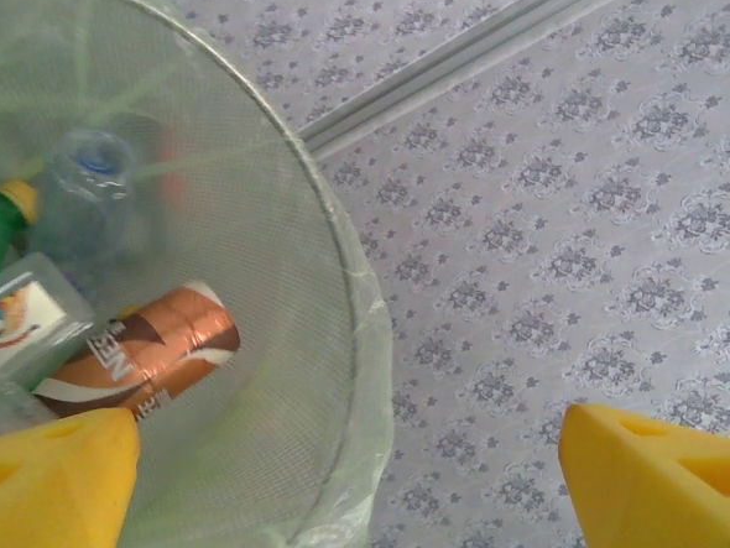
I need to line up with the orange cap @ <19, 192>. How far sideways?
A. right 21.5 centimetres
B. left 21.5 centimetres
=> B
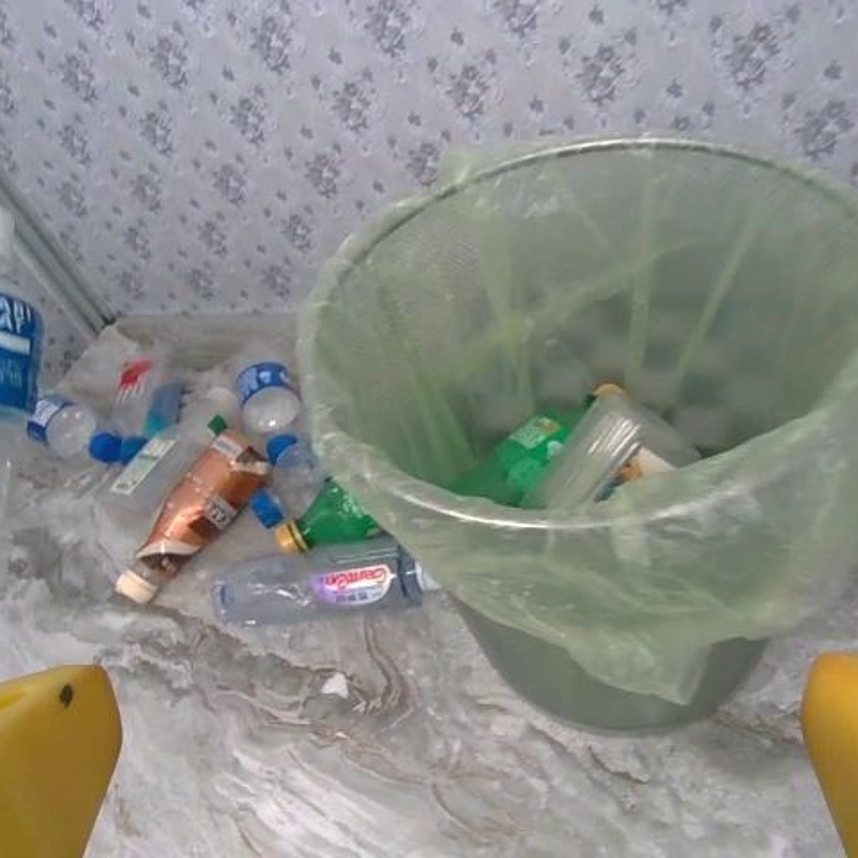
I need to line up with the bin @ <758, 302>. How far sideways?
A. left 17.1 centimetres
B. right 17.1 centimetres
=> B
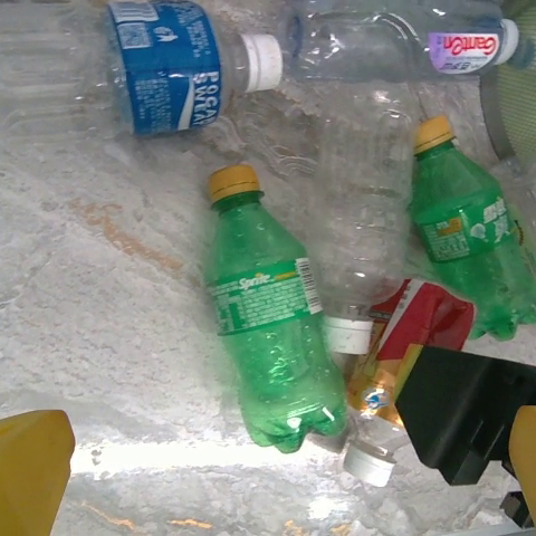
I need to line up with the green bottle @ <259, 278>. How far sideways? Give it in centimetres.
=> left 1.5 centimetres
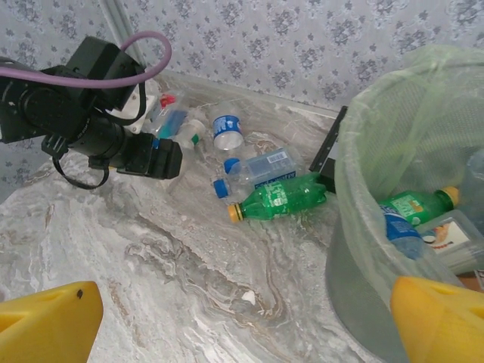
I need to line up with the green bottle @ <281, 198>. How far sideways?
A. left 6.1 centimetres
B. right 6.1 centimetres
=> B
